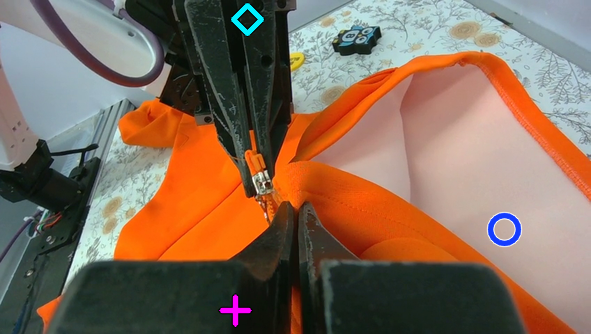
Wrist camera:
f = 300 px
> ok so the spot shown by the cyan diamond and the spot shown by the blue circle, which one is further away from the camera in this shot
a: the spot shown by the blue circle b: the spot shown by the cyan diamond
a
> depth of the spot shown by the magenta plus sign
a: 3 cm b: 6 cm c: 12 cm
a
